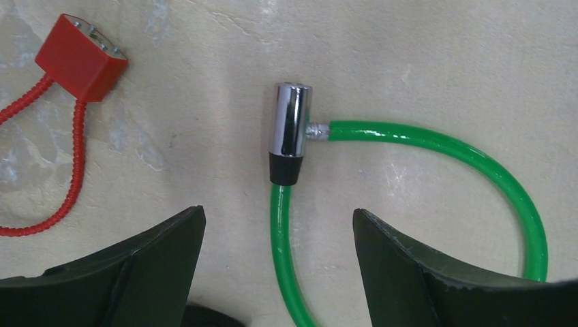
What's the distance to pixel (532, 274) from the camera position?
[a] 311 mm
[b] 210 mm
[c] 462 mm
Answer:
b
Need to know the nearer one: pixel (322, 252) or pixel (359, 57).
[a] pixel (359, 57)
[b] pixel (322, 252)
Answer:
a
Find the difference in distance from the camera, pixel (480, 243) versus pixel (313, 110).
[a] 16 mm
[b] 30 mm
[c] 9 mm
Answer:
b
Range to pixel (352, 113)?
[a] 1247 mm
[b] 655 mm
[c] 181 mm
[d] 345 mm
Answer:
c
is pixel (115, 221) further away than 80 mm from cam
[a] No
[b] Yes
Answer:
b
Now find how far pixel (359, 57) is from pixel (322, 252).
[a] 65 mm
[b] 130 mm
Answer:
b
